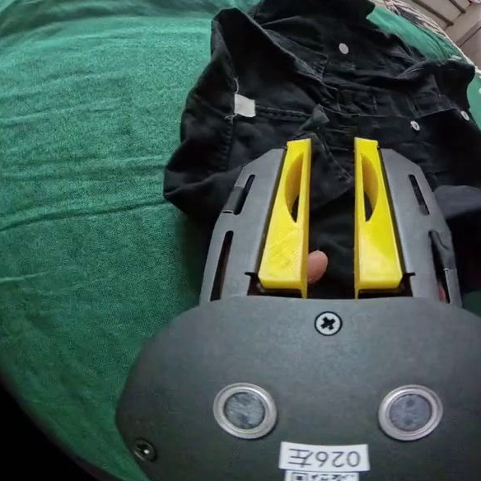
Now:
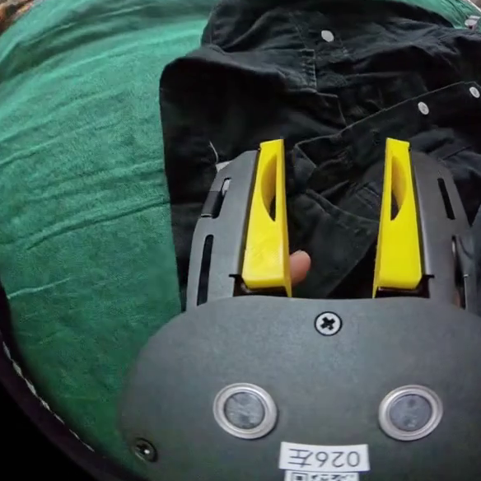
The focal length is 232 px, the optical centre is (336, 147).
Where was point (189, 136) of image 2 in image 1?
[198, 135]
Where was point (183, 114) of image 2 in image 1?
[193, 111]
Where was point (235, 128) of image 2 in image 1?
[243, 134]
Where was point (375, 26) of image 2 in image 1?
[371, 56]
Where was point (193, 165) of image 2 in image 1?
[199, 166]
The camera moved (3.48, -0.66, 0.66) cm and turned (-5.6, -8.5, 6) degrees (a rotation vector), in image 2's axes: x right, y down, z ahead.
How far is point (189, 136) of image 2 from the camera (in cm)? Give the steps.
Match in image 1: (198, 135)
Lens distortion: too large to triangulate
Estimated depth ≈ 15.9 cm
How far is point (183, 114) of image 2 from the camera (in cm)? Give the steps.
Match in image 1: (193, 111)
Lens distortion: too large to triangulate
Estimated depth ≈ 16.1 cm
